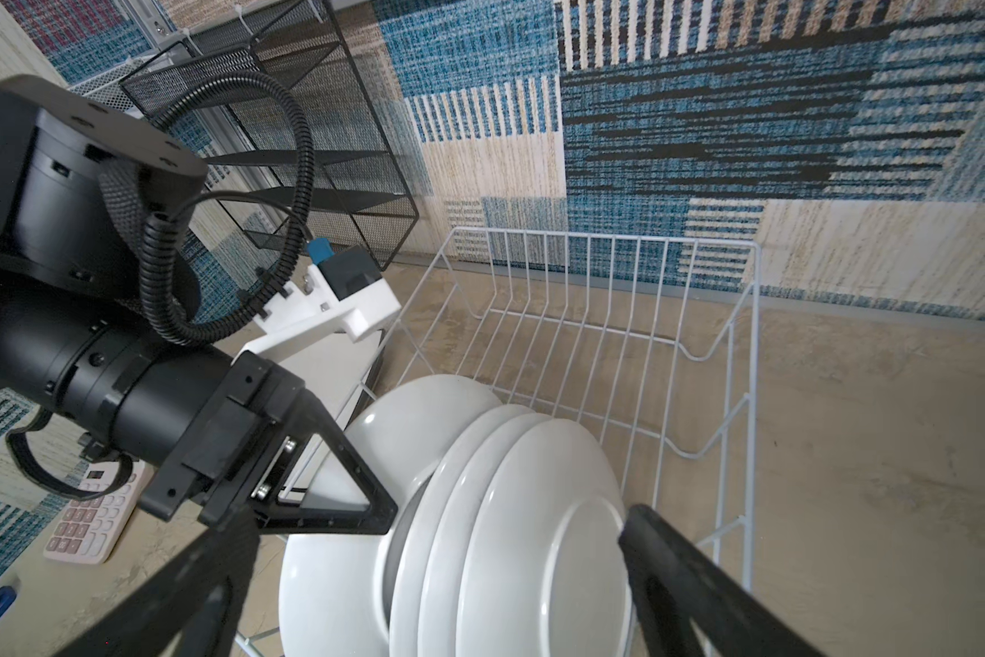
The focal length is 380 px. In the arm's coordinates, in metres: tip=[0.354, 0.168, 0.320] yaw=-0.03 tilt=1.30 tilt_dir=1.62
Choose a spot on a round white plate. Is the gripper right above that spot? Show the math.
Round white plate: pixel (545, 585)
Where the gripper would land: (521, 639)
Error right in the image ≈ 0.015 m
Error up in the image ≈ 0.020 m
Image right, in the arm's axes = (cos(yaw), sin(yaw)) = (cos(-0.03), sin(-0.03)) = (1.000, -0.030)
Image up, in the arm's axes = (-sin(yaw), cos(yaw)) = (0.030, 1.000)
Move = error right × image right + error up × image up = 0.015 × (1.000, -0.030) + 0.020 × (0.030, 1.000) = (0.016, 0.020) m
Target = tip + move = (0.354, 0.168) + (0.016, 0.020) = (0.370, 0.188) m
Distance to move = √(0.016² + 0.020²) = 0.026 m
Lined up (within 0.02 m)? 0.026 ≥ 0.02, so no
